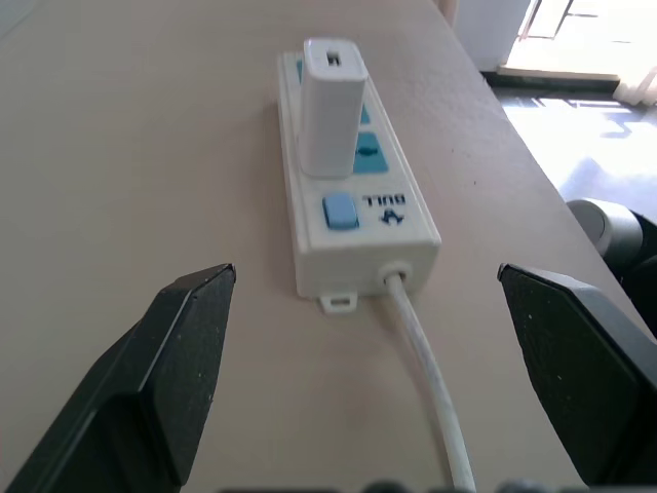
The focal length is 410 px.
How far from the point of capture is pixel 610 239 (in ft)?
1.309

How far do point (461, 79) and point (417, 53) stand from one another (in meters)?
0.053

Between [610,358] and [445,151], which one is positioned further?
[445,151]

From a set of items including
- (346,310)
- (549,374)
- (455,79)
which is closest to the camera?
(549,374)

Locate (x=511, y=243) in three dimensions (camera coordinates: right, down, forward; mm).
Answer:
(99, -1, 218)

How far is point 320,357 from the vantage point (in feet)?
0.545

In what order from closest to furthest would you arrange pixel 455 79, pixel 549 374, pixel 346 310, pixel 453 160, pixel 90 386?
pixel 90 386, pixel 549 374, pixel 346 310, pixel 453 160, pixel 455 79

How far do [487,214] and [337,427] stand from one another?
148 mm

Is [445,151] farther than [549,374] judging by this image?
Yes

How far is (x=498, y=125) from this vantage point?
291 mm

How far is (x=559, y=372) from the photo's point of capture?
7.7cm

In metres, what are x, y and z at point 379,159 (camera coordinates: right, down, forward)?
(0.024, -0.042, 0.194)

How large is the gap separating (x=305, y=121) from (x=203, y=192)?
0.084 m

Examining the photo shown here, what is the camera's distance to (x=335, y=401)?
0.154 m

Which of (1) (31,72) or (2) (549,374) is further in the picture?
(1) (31,72)

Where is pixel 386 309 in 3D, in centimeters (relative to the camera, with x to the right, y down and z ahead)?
(2.6, 2.9, 18.4)

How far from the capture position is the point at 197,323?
0.077m

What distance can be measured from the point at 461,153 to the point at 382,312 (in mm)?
138

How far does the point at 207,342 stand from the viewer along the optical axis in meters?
0.083

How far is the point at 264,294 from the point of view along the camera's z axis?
184 millimetres

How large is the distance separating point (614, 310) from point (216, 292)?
0.078m

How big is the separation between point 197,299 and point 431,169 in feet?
0.672

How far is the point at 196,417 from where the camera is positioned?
0.075m
